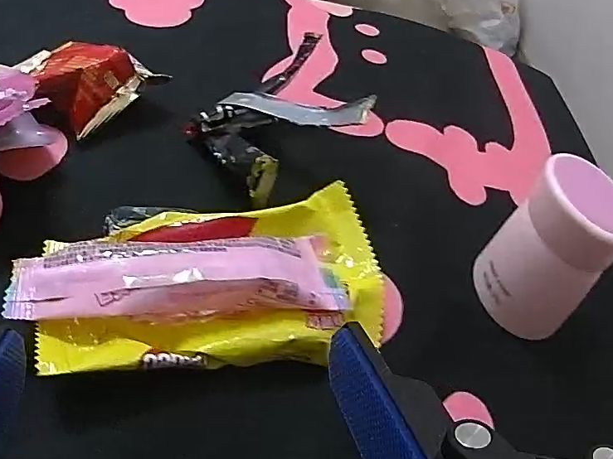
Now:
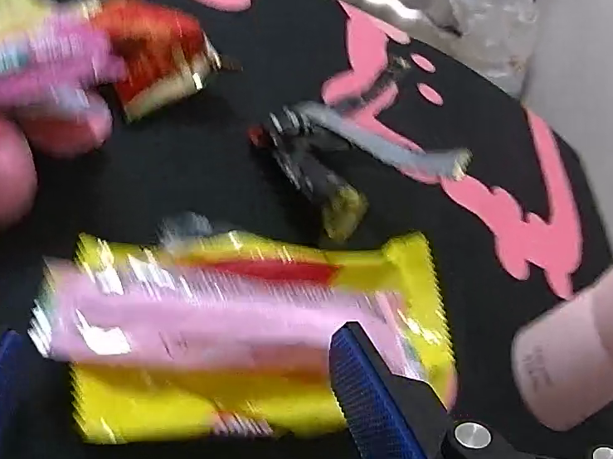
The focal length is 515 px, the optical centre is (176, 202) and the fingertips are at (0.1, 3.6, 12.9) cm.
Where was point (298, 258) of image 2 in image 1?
[215, 218]
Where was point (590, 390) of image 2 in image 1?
[551, 290]
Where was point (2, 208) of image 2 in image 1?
out of view
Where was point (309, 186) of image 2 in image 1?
[233, 160]
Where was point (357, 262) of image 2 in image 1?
[271, 212]
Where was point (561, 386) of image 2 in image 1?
[519, 293]
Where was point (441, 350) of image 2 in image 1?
[371, 277]
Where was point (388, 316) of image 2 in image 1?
[306, 253]
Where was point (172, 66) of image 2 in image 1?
[107, 89]
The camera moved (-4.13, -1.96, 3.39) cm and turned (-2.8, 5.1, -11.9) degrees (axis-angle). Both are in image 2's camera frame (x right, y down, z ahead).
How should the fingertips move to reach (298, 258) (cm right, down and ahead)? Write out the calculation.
Match in image 1: (215, 218)
Lens distortion: small
Without the rotation = (215, 218) rotated by (2.8, -5.1, 11.9) degrees = (168, 196)
Disparity in x = 168 - 298 = -130 px
Pixels from centre = 168 - 176 = -8 px
Depth = (focal length * move right - pixels from centre * move ahead) / disparity = (515 * (-4.13) - (-8) * 3.39) / (-130) = (-2126.95 - (-27.12)) / (-130) = -2099.83 / (-130) = 16.2 cm
Right of the camera = (x - centre x) * depth / focal length = (298 - 176) * 16.2 / 515 = 3.8 cm
Down from the camera = (y - centre y) * depth / focal length = (258 - 202) * 16.2 / 515 = 1.8 cm
From the fingertips = (right, down, depth) - fingertips = (3.8, 1.8, 16.2) - (0.1, 3.6, 12.9) = (3.7, -1.8, 3.3) cm
Would the fingertips close on that exact spot? no
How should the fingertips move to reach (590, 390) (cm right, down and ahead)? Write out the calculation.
Match in image 1: (551, 290)
Lens distortion: too large to triangulate
Estimated depth ≈ 14.4 cm
Right of the camera ≈ 16.5 cm
Down from the camera ≈ 7.5 cm
From the fingertips = (right, down, depth) - fingertips = (16.5, 7.5, 14.4) - (0.1, 3.6, 12.9) = (16.4, 3.9, 1.5) cm
Would the fingertips close on that exact spot? no
